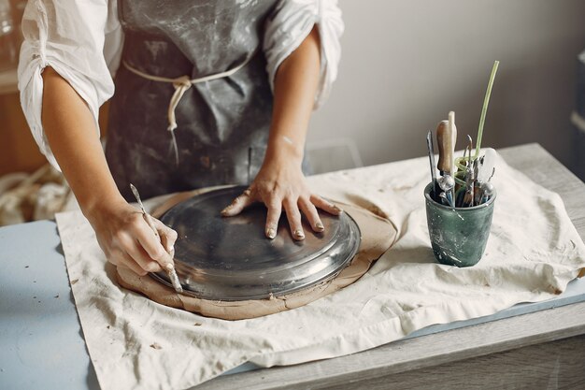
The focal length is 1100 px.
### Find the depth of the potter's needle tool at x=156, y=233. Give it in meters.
The depth is 1.58 meters.

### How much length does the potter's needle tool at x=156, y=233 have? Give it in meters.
About 0.17 meters, I think.

